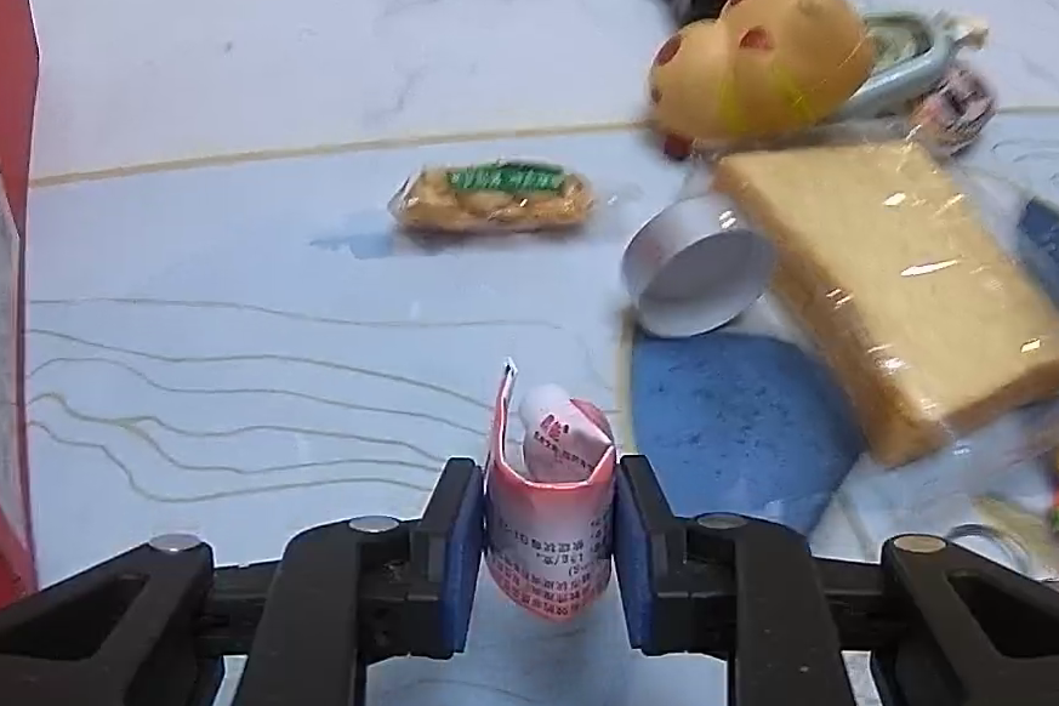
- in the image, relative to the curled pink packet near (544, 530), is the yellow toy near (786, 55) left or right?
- right
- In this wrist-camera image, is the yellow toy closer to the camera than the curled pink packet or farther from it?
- farther
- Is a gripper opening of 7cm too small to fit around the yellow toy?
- no
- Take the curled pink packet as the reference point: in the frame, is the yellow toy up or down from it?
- up
